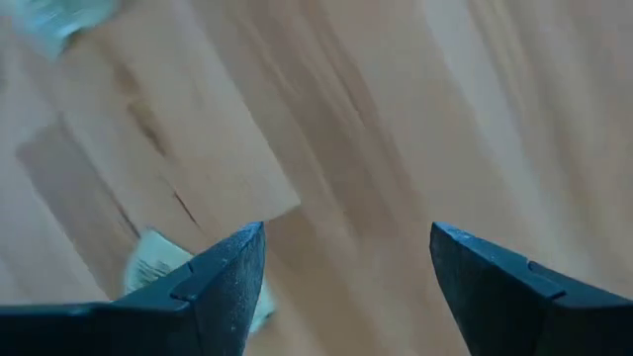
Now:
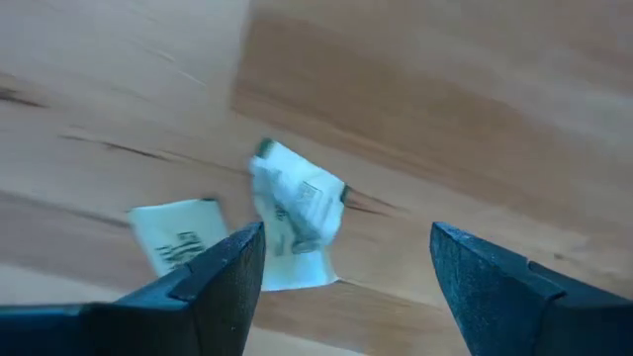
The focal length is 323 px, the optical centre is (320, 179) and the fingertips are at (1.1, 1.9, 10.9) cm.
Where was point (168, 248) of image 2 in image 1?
[149, 267]
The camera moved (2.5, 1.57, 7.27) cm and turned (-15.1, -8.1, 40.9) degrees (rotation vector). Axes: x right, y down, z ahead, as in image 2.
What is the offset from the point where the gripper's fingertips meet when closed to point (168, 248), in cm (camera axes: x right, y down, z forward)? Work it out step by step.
In image 1: (149, 267)
Lens distortion: small
With the camera's turn undone = (149, 267) rotated by (15.1, 8.1, -40.9) degrees = (269, 249)
Disparity in x = 269 - 168 = 101 px
Pixels from centre = 269 - 320 = -51 px
Depth = (focal length × move right - pixels from centre × move ahead) / disparity = (323 × 2.5 - (-51) × 7.27) / 101 = (807.5 - (-370.77)) / 101 = 1178.27 / 101 = 11.7 cm
Right of the camera = (x - centre x) × depth / focal length = (168 - 320) × 11.7 / 323 = -5.5 cm
Down from the camera = (y - centre y) × depth / focal length = (248 - 179) × 11.7 / 323 = 2.5 cm
From the fingertips = (right, down, depth) - fingertips = (-5.5, 2.5, 11.7) - (1.1, 1.9, 10.9) = (-6.6, 0.6, 0.8) cm
Would closing now pinch that exact spot? no
